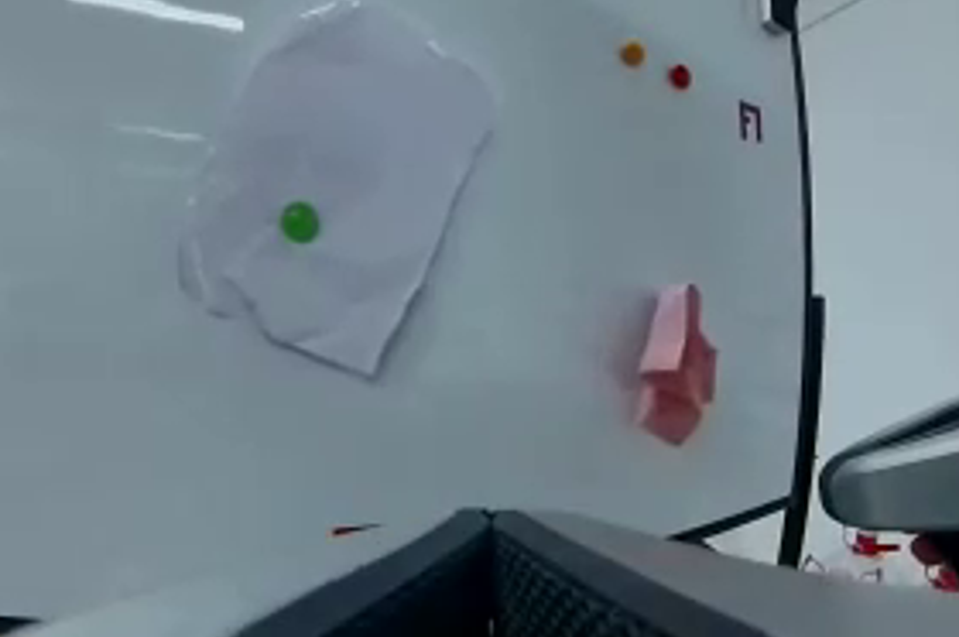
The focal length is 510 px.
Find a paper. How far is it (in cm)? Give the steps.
Pixel: (344, 176)
Edge pixels: (222, 120), (446, 232)
Size in the image = √((446 - 222)² + (232 - 120)²) = 250 px
True size ≈ 21.7 cm
Distance from the camera = focal length · true size / size in the image = 510 · 21.7 / 250 = 44.3 cm
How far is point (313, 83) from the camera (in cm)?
41.4
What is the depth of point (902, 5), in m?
1.294
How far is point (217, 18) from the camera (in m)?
0.397
